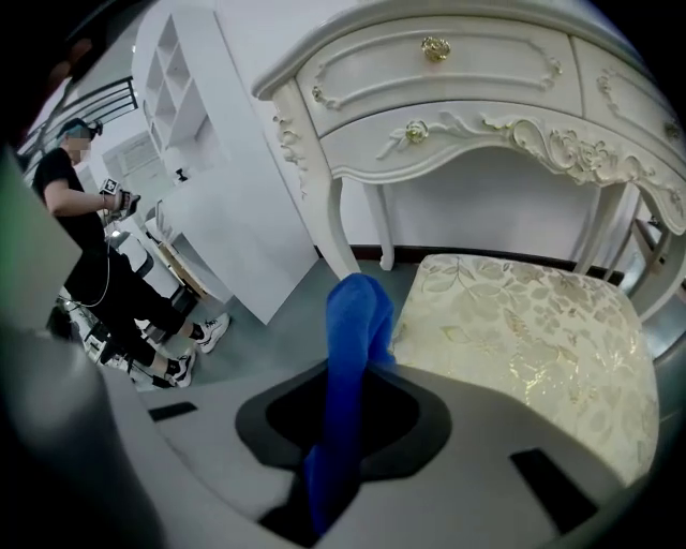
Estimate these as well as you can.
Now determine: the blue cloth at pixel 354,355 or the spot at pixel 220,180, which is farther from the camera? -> The spot at pixel 220,180.
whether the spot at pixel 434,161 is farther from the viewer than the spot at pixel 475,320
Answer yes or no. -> Yes.
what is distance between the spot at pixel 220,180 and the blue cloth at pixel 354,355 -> Approximately 82.8cm.
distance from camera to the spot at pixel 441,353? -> Approximately 10.9cm.
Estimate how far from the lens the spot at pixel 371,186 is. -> Approximately 52.8cm.
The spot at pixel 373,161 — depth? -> Approximately 19.4cm.
